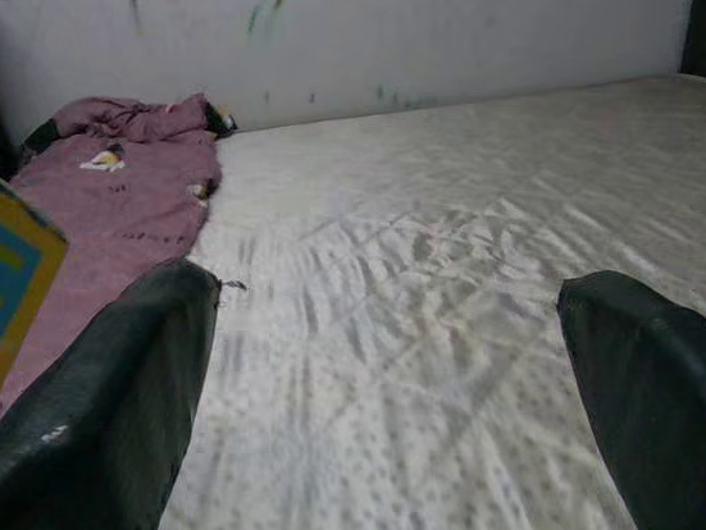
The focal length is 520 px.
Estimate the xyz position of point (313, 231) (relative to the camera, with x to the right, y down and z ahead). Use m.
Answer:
(-0.060, -0.051, 0.791)

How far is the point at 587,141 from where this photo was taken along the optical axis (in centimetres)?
103.7

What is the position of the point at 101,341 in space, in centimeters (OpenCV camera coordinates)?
(-3.3, 1.0, 6.7)

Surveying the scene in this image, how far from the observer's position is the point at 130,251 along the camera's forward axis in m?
0.749

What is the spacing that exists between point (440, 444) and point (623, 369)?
35.3 cm

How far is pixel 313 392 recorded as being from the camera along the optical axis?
481 mm

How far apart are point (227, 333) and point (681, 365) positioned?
54.5cm

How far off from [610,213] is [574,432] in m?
0.433

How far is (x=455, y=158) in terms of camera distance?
1016mm

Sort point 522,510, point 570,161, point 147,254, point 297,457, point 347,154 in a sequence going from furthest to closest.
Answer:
point 347,154
point 570,161
point 147,254
point 297,457
point 522,510

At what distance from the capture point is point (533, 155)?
0.987 m

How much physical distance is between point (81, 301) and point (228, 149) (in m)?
0.714

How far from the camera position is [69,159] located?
1.134m

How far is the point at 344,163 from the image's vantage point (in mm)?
1067

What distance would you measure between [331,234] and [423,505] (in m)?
0.464

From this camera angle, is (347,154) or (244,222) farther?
(347,154)

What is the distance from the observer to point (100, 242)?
2.568 feet

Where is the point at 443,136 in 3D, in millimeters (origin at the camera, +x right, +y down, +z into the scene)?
(203, -287, 1165)

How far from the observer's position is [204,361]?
9.5 centimetres

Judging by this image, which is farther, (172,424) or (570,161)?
(570,161)

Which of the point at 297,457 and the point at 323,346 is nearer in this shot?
the point at 297,457

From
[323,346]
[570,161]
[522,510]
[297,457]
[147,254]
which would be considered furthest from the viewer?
[570,161]

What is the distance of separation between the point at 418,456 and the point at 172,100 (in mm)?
1237
